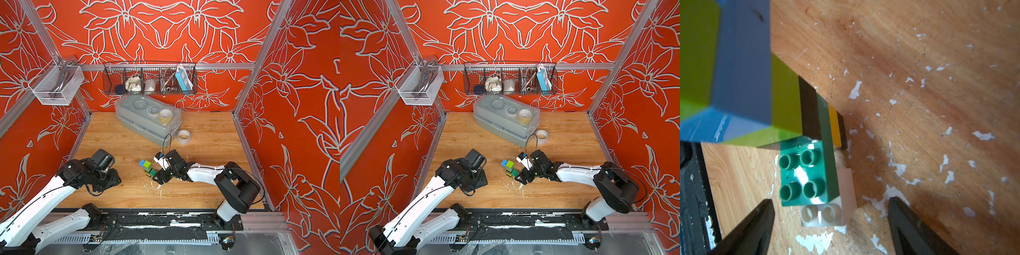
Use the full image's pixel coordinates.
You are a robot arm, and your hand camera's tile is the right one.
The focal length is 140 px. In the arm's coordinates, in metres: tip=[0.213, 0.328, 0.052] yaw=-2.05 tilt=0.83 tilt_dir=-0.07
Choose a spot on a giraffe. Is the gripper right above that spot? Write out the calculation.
Giraffe: pixel (805, 174)
Going straight down, the gripper lands at: (831, 205)
Error right in the image ≈ -0.007 m
Error up in the image ≈ 0.019 m
Image right, in the arm's axes = (cos(yaw), sin(yaw)) = (cos(-2.05), sin(-2.05)) = (-0.461, -0.887)
Image up, in the arm's axes = (-sin(yaw), cos(yaw)) = (0.887, -0.461)
Move = error right × image right + error up × image up = -0.007 × (-0.461, -0.887) + 0.019 × (0.887, -0.461) = (0.020, -0.003) m
Target = tip + move = (0.213, 0.328) + (0.020, -0.003) = (0.233, 0.325) m
Length of the move = √(0.020² + (-0.003)²) = 0.02022 m
Lined up (within 0.02 m)? 0.02022 ≥ 0.02, so no
